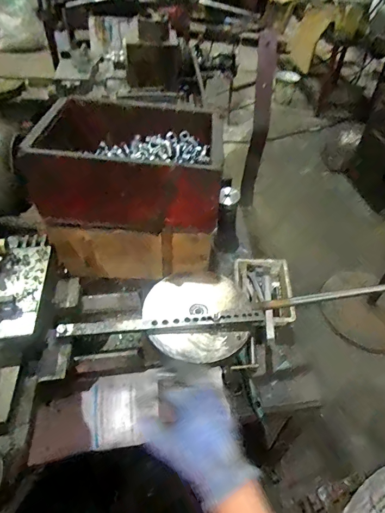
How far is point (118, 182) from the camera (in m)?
0.69
